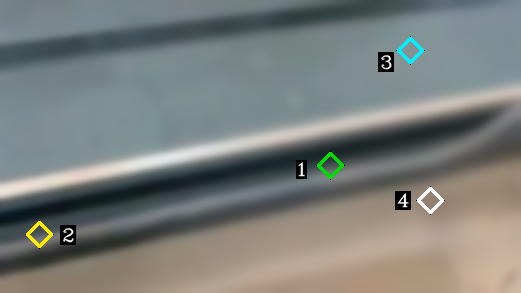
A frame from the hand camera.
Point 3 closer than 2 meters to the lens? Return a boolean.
True
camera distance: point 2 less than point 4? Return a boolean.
True
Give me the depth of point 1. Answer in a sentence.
From the look of it, point 1 is 0.258 meters from the camera.
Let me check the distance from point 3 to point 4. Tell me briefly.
The straight-line distance between point 3 and point 4 is 1.387 meters.
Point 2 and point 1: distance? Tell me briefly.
The distance of point 2 from point 1 is about 0.117 meters.
